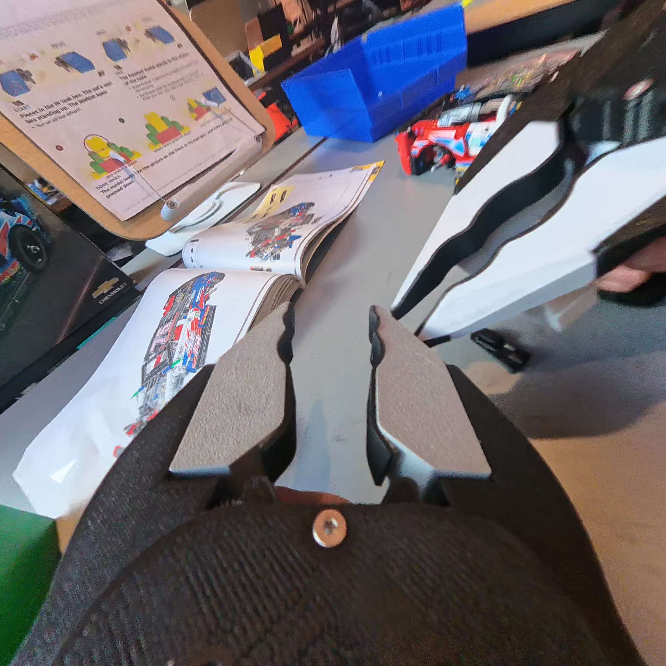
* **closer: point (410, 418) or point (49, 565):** point (410, 418)
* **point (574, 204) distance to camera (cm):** 10
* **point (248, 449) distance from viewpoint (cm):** 7
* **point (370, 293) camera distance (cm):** 25
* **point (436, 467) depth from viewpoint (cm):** 6
